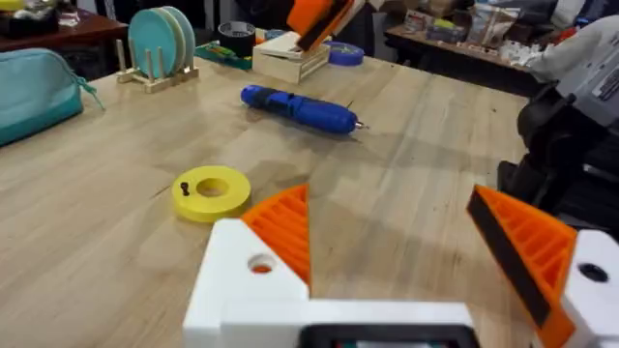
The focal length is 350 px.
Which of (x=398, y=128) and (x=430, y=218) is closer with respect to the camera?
(x=430, y=218)

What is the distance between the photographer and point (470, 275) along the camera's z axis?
0.371 meters

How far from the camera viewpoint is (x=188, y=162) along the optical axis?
47.4 cm

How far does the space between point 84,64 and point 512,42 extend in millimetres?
2046

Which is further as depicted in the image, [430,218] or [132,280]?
[430,218]

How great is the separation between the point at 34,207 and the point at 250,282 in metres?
0.372

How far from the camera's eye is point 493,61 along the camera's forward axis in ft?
4.973

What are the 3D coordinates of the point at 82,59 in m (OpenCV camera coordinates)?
(-1.101, -0.581, 1.729)

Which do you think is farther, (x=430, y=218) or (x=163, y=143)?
(x=163, y=143)

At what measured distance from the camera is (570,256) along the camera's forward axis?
0.151 meters

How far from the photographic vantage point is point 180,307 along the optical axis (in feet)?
0.995

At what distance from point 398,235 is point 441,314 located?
1.033ft

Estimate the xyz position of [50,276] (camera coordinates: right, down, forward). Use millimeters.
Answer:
(-227, 88, 312)

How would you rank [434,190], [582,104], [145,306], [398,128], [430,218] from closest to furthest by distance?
[145,306], [582,104], [430,218], [434,190], [398,128]

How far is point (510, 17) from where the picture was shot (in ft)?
5.020

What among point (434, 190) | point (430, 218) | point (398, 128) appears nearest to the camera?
point (430, 218)

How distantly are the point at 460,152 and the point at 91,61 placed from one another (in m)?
1.828

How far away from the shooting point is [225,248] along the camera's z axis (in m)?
0.137

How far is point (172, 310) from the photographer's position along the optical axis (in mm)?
300

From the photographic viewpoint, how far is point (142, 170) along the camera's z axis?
0.449 meters

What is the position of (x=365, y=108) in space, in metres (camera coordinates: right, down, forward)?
(0.113, -0.133, 0.681)

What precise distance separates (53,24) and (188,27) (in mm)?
819

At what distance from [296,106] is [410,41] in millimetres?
1338
